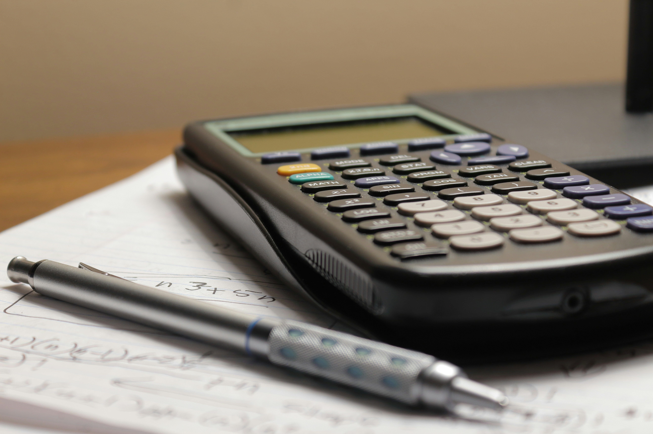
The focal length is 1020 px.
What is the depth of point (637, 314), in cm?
21.7
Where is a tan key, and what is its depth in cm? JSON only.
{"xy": [536, 234], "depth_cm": 22.1}
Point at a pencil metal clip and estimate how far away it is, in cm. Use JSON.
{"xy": [96, 270], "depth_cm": 26.1}
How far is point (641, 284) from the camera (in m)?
0.214
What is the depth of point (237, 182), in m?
0.283
